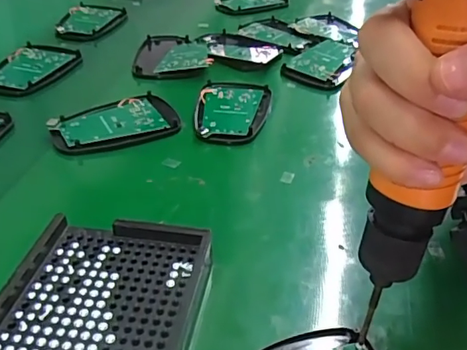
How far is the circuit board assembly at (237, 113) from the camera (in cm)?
42.8
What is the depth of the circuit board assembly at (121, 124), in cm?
39.7
